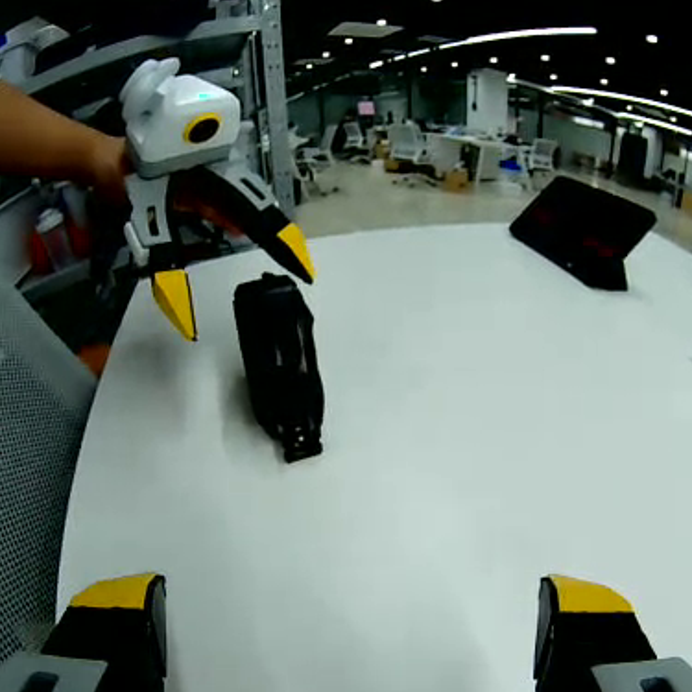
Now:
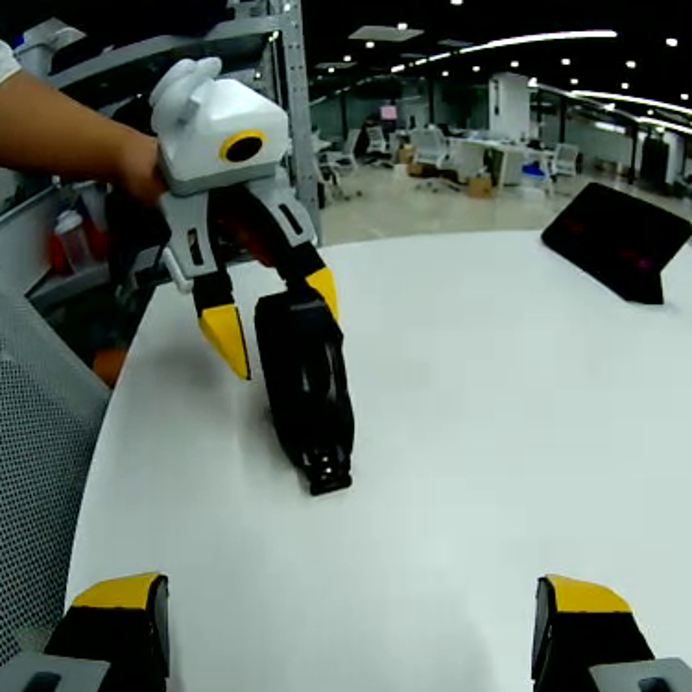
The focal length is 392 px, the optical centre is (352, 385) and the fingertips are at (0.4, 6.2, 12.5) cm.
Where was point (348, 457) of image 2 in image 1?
[319, 427]
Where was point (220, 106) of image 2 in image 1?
[183, 93]
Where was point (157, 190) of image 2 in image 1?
[123, 174]
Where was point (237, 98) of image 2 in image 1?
[198, 86]
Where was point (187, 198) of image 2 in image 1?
[151, 180]
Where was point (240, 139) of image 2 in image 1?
[200, 121]
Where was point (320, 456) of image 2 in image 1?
[293, 426]
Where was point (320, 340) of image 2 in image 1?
[291, 320]
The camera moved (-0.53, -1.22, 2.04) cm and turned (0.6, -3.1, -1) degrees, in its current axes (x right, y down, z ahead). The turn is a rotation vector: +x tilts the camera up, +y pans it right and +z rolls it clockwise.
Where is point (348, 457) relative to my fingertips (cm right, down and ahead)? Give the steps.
Match in image 1: (319, 427)
Lens distortion: small
Corrected for the turn = (319, 427) rotated by (-0.6, 3.1, 1) degrees = (339, 431)
Parallax in y = 431 - 457 = -26 px
Pixels from centre = 431 - 385 = 46 px
Depth = (focal length * move down - pixels from centre * move ahead) / parallax = (392 * (-1.22) - 46 * 2.04) / (-26) = (-478.24 - 93.84) / (-26) = -572.08 / (-26) = 22.0 cm
Right of the camera = (x - centre x) * depth / focal length = (348 - 352) * 22.0 / 392 = -0.2 cm
Down from the camera = (y - centre y) * depth / focal length = (457 - 385) * 22.0 / 392 = 4.0 cm
Offset = (right, down, depth) - fingertips = (-0.2, 4.0, 22.0) - (0.4, 6.2, 12.5) = (-0.6, -2.2, 9.5) cm
Between the fingers? no
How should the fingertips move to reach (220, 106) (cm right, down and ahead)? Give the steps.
Match in image 1: (183, 93)
Lens distortion: too large to triangulate
Depth ~ 16.9 cm
Right of the camera ~ -7.4 cm
Down from the camera ~ -15.6 cm
Offset = (right, down, depth) - fingertips = (-7.4, -15.6, 16.9) - (0.4, 6.2, 12.5) = (-7.8, -21.8, 4.4) cm
Between the fingers? no
